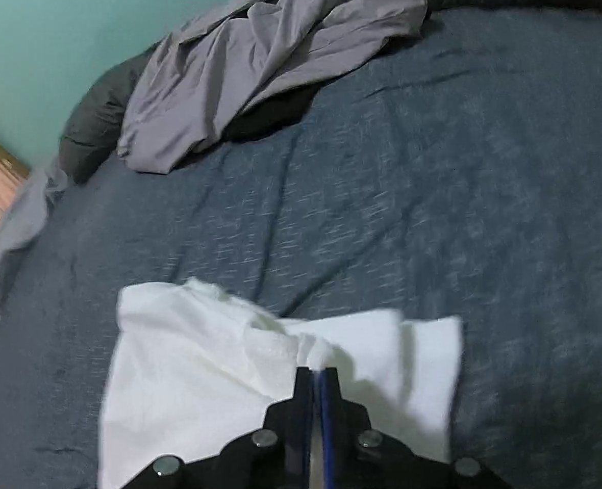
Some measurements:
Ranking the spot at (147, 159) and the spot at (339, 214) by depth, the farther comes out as the spot at (147, 159).
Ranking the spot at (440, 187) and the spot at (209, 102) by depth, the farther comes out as the spot at (209, 102).
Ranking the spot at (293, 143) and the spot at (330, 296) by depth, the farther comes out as the spot at (293, 143).
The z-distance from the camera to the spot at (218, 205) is 294 mm.
